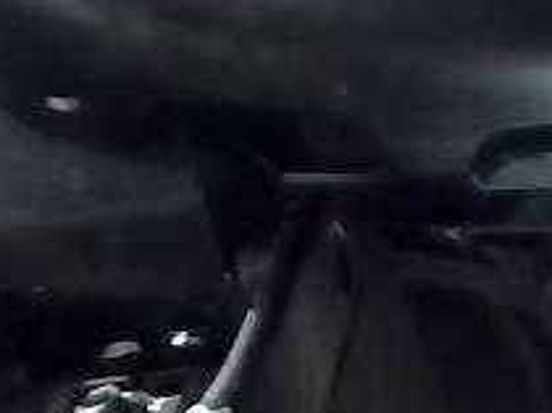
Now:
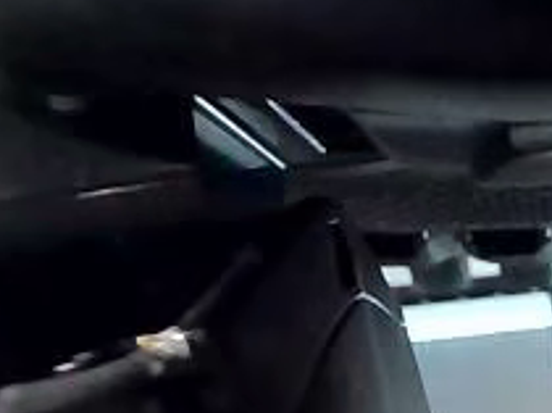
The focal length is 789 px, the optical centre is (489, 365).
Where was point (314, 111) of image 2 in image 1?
on the gripper
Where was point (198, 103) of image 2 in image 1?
on the gripper
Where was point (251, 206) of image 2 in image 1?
on the gripper
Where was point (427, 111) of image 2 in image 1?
on the gripper
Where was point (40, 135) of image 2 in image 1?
on the gripper
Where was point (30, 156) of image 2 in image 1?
on the gripper
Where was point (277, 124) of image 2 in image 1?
on the gripper
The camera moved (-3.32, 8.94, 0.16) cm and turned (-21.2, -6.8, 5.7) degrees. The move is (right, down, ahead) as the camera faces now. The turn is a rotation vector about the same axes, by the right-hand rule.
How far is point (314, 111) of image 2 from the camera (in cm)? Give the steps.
In image 1: it moves with the camera, so can't triangulate
Estimated depth: about 6.1 cm
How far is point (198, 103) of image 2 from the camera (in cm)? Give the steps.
In image 1: it moves with the camera, so can't triangulate
Estimated depth: about 6.2 cm
